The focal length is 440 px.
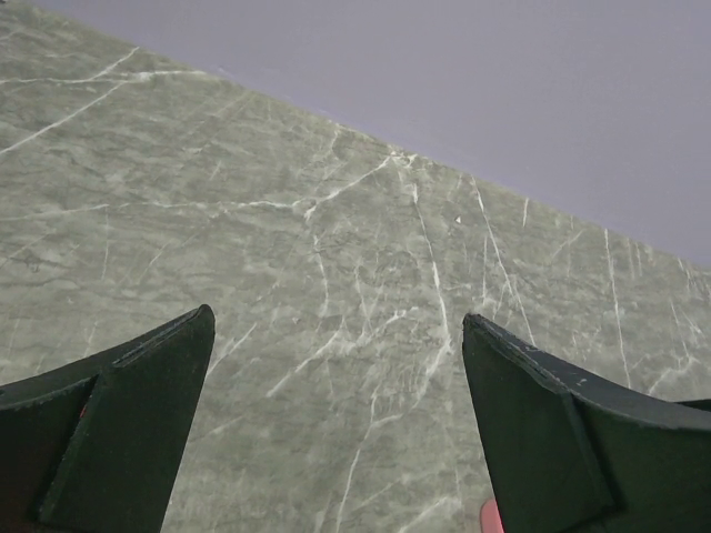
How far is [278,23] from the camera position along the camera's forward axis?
1.432 ft

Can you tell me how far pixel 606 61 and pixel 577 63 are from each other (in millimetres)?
29

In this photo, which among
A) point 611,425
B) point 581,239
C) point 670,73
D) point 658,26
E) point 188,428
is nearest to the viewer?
point 611,425

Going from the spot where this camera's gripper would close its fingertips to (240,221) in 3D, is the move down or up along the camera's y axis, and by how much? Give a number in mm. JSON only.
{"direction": "up", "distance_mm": 60}

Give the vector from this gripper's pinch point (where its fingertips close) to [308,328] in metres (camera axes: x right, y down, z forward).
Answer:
(-0.032, 0.031, 0.208)

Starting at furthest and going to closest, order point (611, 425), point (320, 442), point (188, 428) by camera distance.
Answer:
point (320, 442), point (188, 428), point (611, 425)

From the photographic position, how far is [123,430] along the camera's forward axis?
9.2 centimetres

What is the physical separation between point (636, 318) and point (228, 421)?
0.522 metres

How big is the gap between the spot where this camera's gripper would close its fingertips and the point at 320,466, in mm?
196

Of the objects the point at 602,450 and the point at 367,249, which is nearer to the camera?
the point at 602,450

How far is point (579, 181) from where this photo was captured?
58.7cm

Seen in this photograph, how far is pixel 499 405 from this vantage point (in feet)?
0.366

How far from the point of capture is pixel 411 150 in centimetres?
55.1

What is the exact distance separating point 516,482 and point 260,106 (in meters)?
0.467

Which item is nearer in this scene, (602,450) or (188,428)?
(602,450)

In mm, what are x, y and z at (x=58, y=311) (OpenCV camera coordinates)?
(-198, 28, 288)

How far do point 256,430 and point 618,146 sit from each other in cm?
53.5

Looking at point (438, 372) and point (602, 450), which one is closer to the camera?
point (602, 450)

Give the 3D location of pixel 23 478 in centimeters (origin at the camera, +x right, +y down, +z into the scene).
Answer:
(-4.9, 3.1, 6.4)

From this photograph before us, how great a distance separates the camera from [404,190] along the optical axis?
1.653ft

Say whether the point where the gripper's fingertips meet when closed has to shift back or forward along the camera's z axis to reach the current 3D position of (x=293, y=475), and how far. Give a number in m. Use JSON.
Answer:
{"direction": "forward", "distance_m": 0.144}

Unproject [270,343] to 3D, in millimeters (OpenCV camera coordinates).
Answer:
(-65, 58, 337)

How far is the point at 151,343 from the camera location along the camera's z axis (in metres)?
0.107

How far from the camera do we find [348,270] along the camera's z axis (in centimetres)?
40.7

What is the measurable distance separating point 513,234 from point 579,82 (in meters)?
0.183

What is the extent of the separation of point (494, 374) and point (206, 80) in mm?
465

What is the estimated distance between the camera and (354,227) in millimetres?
440
